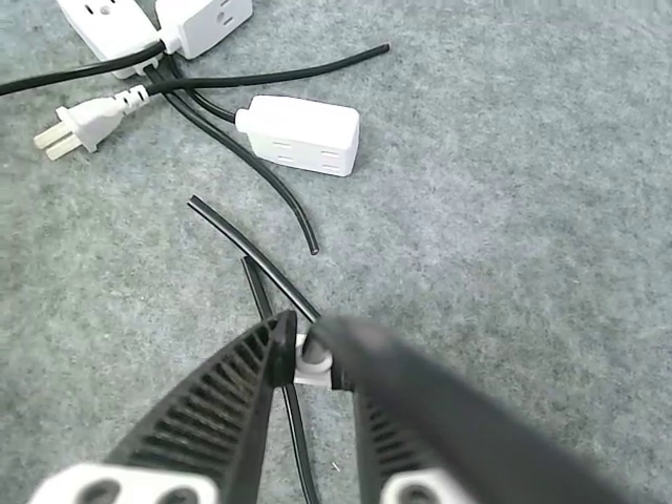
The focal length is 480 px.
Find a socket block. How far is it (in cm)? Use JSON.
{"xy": [299, 135], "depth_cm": 21.4}
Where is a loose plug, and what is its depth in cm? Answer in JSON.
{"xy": [85, 125], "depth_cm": 22.3}
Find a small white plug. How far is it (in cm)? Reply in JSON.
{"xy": [313, 360], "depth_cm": 12.6}
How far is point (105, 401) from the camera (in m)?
0.20
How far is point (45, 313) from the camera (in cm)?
21.2
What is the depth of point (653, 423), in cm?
19.9
